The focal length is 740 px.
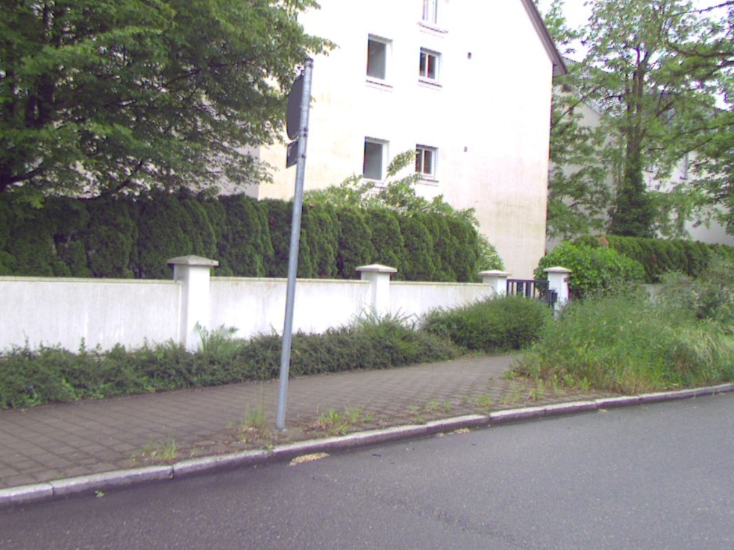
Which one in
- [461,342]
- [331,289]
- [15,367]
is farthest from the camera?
[461,342]

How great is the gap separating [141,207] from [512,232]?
16371 mm

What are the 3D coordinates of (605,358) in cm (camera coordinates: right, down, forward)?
(295, 102, 991)

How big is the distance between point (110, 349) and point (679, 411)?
6.50 metres

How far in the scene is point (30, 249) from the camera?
8.11 m

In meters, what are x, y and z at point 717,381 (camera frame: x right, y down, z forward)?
(4.62, 1.37, 10.73)

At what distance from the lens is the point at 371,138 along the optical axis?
2016cm

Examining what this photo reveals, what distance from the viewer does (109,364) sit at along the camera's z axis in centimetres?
813

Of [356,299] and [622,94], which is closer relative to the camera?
[356,299]

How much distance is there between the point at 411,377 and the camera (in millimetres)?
9807

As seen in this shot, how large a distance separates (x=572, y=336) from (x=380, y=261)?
3.81 metres

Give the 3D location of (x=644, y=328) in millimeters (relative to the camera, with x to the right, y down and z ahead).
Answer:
(3707, 702, 10769)

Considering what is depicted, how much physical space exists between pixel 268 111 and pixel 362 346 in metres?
3.47

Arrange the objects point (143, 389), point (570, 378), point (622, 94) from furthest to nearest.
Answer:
point (622, 94) > point (570, 378) > point (143, 389)

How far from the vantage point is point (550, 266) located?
17754 millimetres

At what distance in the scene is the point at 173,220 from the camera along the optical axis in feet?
31.4

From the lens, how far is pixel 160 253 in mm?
9437

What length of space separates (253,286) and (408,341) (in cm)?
257

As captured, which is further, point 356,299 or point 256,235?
point 356,299

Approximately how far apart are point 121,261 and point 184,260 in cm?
80

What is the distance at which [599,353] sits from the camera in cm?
1000

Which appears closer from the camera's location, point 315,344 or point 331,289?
point 315,344

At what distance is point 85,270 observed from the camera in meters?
8.70
